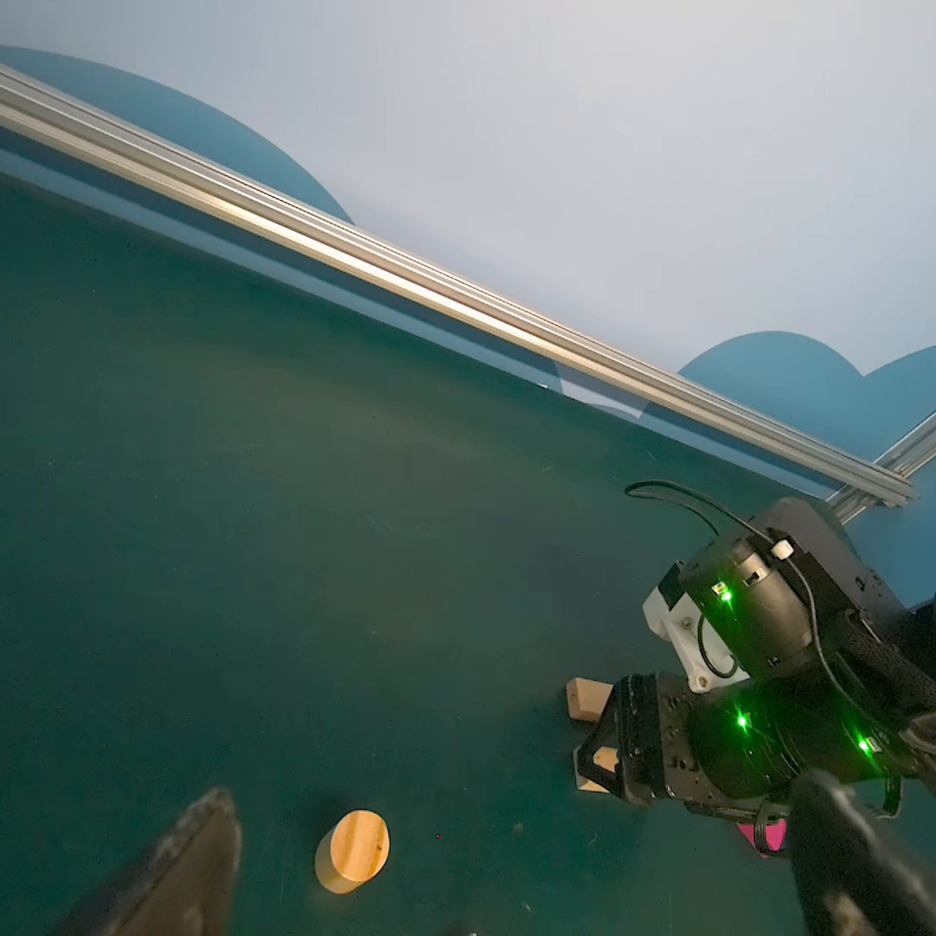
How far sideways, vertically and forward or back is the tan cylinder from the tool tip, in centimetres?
7.5 centimetres to the left, 19.1 centimetres down, 11.6 centimetres forward
